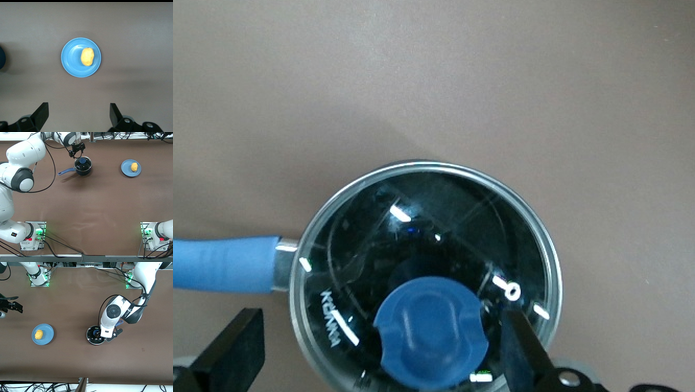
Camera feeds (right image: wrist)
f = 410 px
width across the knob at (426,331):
5.4cm
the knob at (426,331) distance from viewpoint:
21.0cm
